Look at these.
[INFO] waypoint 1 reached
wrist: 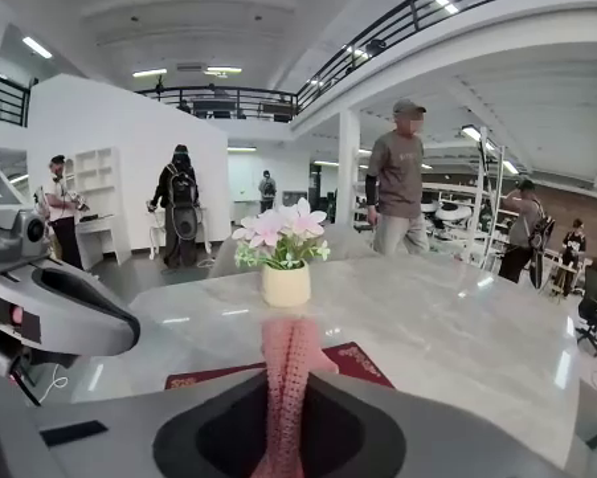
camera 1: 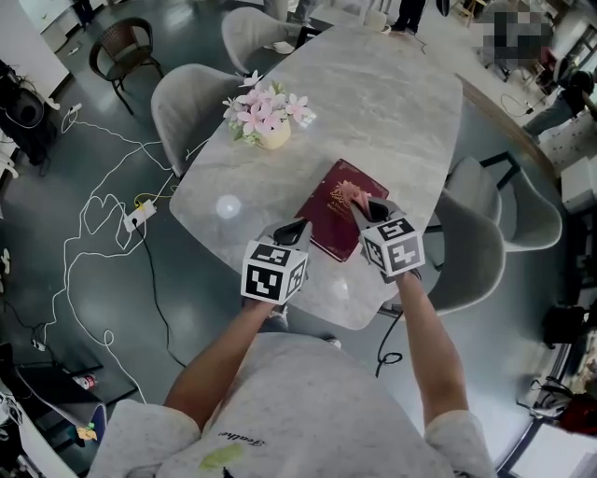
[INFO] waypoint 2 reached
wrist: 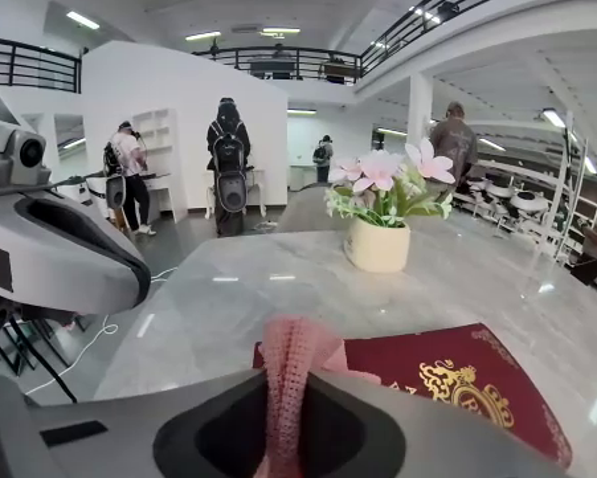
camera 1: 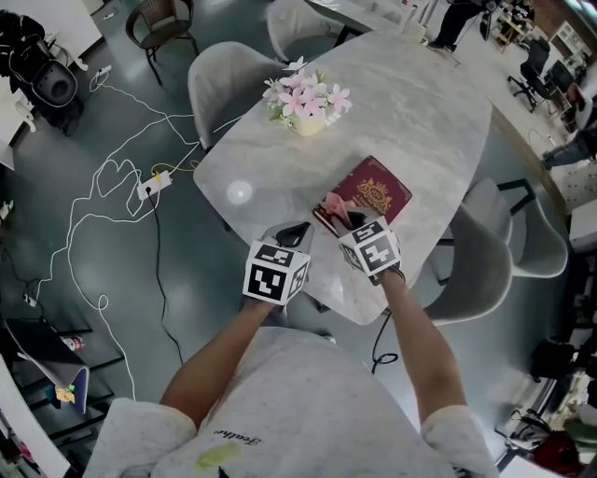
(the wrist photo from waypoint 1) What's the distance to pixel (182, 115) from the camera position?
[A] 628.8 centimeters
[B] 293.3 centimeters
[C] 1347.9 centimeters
B

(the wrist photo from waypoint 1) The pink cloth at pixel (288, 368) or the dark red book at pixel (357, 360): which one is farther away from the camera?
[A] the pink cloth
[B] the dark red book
B

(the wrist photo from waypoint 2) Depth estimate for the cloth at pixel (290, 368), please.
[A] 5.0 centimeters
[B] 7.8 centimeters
B

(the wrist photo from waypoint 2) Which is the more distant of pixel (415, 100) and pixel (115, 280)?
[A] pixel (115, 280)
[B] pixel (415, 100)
B

